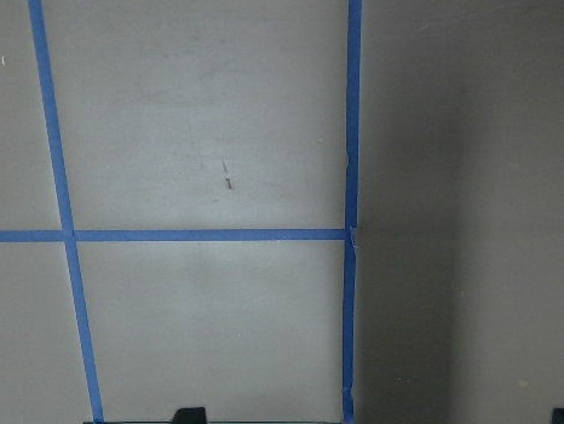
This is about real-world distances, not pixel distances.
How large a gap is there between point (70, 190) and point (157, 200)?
7.2 centimetres

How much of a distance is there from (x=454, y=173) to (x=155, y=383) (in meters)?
0.332

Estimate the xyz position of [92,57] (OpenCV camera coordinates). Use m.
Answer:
(-0.146, -0.119, 0.452)

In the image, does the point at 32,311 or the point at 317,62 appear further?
the point at 32,311

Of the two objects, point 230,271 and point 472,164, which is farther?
point 230,271

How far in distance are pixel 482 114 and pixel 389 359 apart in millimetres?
232

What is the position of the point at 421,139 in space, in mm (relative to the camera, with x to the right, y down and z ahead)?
(114, -59, 454)

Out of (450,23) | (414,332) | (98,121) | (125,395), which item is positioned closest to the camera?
(450,23)

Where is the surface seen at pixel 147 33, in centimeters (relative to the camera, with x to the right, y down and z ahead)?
(-10.2, -13.6, 44.5)

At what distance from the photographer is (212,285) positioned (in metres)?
0.498

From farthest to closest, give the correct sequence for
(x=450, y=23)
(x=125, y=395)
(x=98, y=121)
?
1. (x=125, y=395)
2. (x=98, y=121)
3. (x=450, y=23)

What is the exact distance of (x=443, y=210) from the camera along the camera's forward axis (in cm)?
46.8

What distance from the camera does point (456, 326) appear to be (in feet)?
1.626

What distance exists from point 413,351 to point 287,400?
0.419 ft

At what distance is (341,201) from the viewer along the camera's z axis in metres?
0.471

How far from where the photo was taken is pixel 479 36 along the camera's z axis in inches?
16.95

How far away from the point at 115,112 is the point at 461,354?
367mm

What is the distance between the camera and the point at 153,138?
0.467m

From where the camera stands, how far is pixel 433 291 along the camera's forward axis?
0.488 metres

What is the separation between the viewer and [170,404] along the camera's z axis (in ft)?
1.749

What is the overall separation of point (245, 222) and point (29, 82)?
0.200 metres

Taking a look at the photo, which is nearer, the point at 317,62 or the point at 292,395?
the point at 317,62

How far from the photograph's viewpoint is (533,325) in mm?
491
